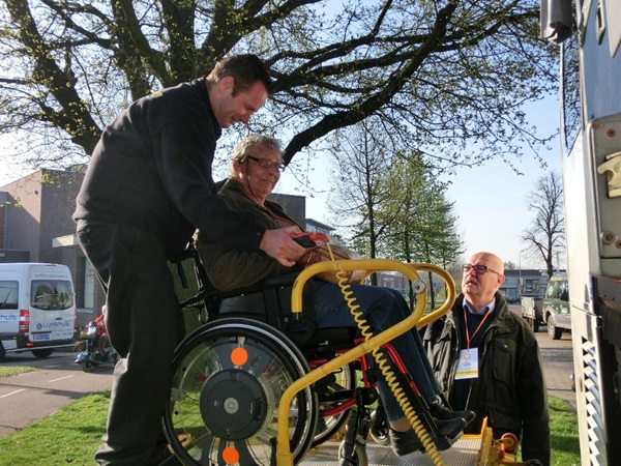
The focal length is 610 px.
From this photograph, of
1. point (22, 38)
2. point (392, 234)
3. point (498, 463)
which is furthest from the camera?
point (392, 234)

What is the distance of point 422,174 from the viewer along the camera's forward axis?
1234cm

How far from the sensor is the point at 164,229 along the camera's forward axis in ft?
9.12

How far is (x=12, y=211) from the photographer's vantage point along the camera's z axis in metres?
37.6

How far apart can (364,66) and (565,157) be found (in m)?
6.48

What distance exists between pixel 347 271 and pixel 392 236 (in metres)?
19.6

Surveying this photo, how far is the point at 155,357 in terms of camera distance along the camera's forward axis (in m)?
2.59

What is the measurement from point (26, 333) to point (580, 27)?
759 inches

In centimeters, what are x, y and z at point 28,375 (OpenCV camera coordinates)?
(-682, 344, 1470)

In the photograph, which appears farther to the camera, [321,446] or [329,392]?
[321,446]

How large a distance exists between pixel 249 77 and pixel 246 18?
692 centimetres

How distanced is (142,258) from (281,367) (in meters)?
0.76

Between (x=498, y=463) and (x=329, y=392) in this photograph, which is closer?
(x=329, y=392)

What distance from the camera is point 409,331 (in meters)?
2.74

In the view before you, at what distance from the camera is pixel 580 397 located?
3.29m

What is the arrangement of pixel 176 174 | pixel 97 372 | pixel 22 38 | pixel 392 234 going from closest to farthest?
pixel 176 174, pixel 22 38, pixel 97 372, pixel 392 234

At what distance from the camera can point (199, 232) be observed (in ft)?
9.77

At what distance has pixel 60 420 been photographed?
8898mm

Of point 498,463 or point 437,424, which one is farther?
point 498,463

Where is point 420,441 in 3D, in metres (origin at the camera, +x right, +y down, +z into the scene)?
(0.46, 0.86, 2.51)

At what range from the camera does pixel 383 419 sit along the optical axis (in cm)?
289

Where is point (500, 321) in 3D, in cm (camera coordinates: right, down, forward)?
(135, 63, 432)

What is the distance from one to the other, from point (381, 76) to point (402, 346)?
818 cm
